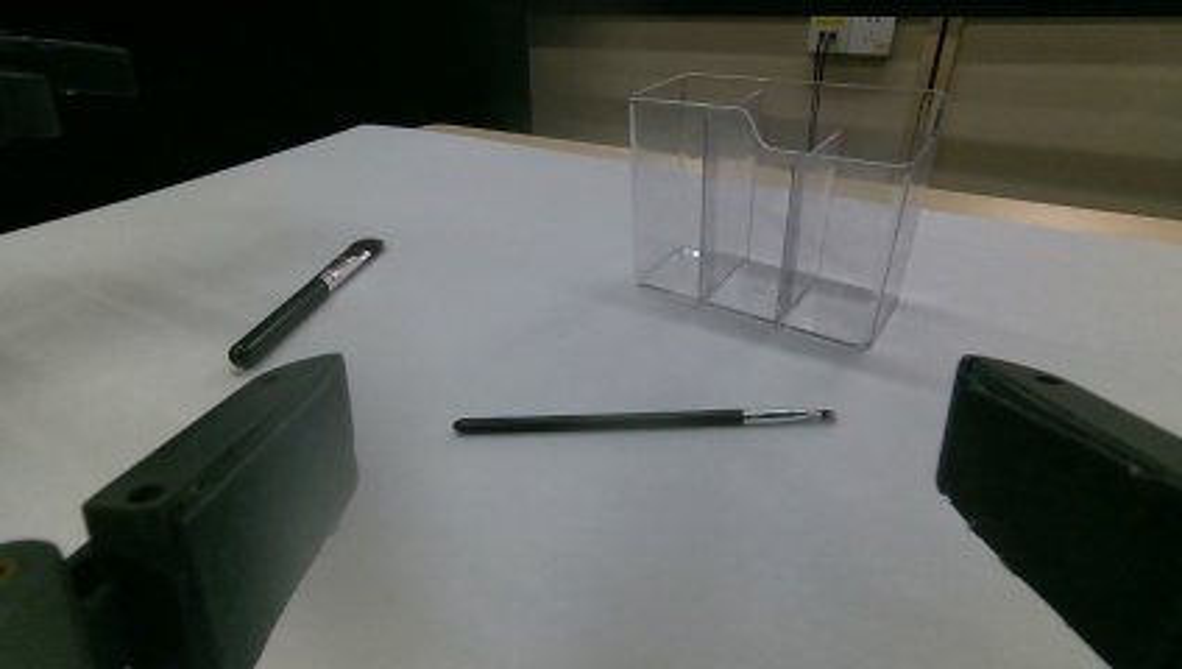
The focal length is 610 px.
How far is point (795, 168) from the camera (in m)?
0.247
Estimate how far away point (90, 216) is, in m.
0.488
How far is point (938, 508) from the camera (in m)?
0.196
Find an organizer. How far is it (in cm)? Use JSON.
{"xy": [781, 165], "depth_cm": 25.0}
